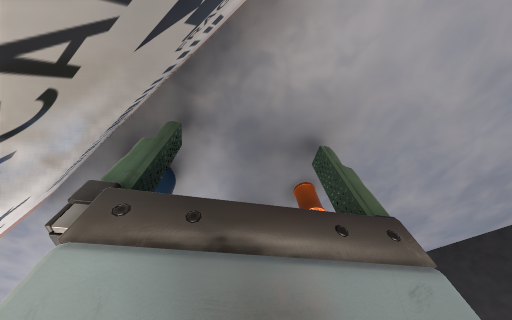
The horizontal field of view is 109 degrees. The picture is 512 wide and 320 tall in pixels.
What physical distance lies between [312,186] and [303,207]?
0.03 meters

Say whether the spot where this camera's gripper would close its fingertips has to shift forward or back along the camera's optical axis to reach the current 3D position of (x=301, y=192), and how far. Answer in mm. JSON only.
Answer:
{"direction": "forward", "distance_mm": 38}

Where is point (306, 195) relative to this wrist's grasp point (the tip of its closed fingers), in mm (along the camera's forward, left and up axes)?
(32, -53, -48)

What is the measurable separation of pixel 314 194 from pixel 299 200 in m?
0.02

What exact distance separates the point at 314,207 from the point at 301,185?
0.03 m

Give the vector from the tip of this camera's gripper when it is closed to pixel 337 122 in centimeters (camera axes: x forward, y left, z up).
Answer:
(1.0, -7.5, 2.1)

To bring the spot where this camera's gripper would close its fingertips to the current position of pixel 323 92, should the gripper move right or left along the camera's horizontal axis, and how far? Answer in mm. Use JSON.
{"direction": "right", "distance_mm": 57}

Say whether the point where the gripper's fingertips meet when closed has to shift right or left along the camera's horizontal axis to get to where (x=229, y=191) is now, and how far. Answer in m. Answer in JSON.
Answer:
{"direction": "left", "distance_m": 0.026}

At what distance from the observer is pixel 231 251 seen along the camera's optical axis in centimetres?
5.1

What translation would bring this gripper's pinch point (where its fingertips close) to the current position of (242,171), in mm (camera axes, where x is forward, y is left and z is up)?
(35, 11, -24)

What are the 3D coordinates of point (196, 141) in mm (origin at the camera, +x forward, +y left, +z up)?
(167, 54, 17)

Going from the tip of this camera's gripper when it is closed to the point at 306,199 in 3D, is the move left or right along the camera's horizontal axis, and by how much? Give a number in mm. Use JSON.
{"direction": "right", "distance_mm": 52}

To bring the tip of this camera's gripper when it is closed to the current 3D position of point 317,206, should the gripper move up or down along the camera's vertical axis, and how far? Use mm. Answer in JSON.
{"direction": "down", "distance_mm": 55}

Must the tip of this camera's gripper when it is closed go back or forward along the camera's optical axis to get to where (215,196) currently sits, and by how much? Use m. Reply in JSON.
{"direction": "forward", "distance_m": 0.053}

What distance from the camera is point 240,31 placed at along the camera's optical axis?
0.12 meters

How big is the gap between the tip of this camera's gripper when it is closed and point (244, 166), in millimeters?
38

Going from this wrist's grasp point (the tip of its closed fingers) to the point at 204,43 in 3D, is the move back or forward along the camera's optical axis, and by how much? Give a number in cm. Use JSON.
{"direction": "back", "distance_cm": 3.4}

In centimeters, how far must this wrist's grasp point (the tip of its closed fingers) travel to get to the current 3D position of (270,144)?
2.6

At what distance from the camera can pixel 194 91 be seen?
14.3 centimetres

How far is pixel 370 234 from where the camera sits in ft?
0.22
